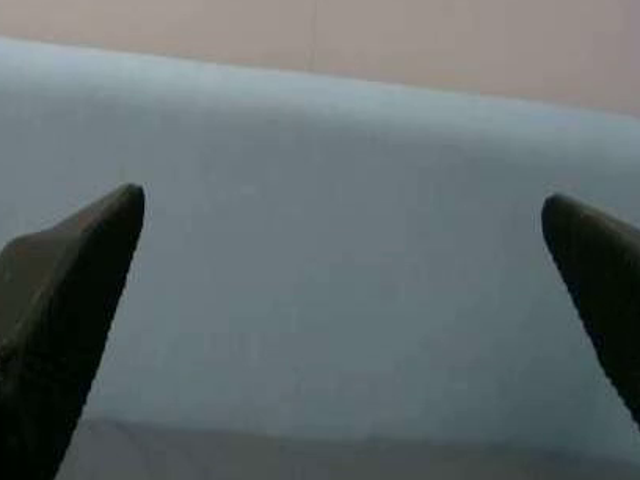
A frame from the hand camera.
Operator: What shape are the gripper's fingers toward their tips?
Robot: Tapered, with rounded tips
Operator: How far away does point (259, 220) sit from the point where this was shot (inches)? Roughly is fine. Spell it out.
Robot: Fourteen inches
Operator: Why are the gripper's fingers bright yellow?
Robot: They aren't bright yellow; the fingers are dark, close to black.
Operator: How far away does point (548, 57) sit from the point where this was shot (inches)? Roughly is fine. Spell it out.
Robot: Seventeen inches
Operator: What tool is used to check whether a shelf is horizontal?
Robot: A spirit level
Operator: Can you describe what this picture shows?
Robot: Two dark gripper fingers reach in from the left and right in front of a broad, smooth, pale blue surface, with a beige area above it and a greyish strip below.
